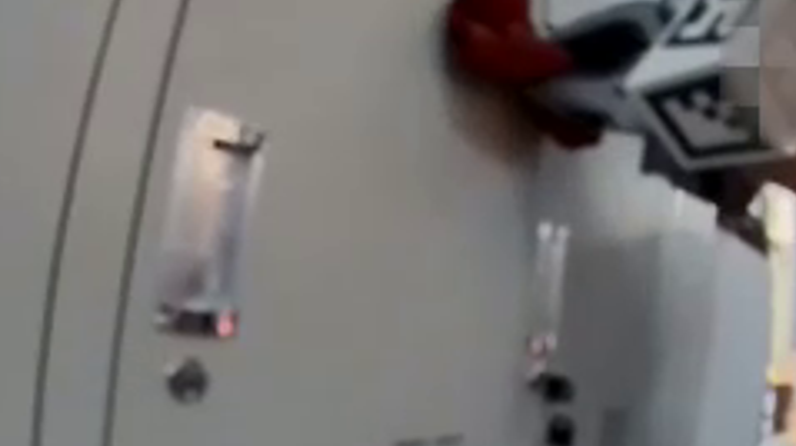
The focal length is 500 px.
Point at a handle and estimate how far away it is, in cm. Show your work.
Location: (208, 224)
Endpoints: (191, 333), (226, 113)
Span in pixels = sqrt((226 - 191)**2 + (333 - 113)**2) = 223 px
Real span ~ 11.0 cm
Depth = focal length * real span / span in pixels = 500 * 11.0 / 223 = 24.7 cm
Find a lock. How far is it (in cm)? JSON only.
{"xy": [188, 384], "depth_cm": 23.2}
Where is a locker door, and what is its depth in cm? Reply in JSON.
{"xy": [354, 224], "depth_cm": 29.0}
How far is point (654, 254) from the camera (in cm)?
55.2
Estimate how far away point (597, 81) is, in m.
0.29
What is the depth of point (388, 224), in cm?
30.4
